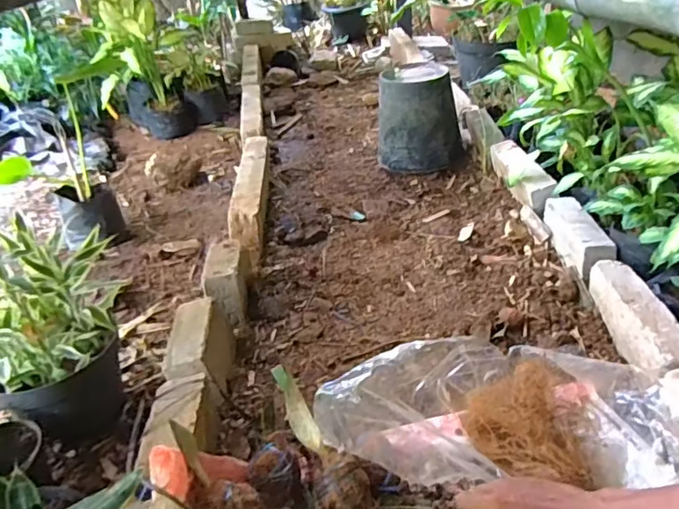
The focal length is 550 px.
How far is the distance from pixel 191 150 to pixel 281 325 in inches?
54.73

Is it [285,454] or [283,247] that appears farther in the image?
[283,247]

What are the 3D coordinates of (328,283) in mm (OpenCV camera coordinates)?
(-22, 71, 1432)

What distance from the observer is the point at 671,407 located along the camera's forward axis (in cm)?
81.6

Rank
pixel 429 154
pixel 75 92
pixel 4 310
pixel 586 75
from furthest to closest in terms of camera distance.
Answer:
1. pixel 75 92
2. pixel 429 154
3. pixel 586 75
4. pixel 4 310

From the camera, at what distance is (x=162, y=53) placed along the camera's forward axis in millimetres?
2496

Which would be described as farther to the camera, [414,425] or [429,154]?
[429,154]

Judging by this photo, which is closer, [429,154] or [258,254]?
[258,254]

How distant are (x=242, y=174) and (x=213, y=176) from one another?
0.442 meters

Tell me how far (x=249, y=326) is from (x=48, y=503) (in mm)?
513

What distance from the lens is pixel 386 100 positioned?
1.829 m

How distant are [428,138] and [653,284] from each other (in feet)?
3.222

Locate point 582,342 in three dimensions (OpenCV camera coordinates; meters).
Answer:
(0.510, 0.184, 1.113)

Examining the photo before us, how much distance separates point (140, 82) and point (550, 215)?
6.296ft

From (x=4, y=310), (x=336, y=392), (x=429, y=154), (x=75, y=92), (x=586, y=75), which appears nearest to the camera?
(x=336, y=392)

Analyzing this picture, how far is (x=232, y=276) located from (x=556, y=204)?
82.5 cm

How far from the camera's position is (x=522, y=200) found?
156.9cm

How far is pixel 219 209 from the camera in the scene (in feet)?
6.123

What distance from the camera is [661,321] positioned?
960 millimetres

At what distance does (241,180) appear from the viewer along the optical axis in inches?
65.37

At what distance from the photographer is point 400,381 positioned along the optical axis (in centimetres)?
111.8

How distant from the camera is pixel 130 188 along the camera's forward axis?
2.063m

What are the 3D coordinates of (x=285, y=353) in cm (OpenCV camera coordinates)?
(-11.1, 20.7, 122.1)
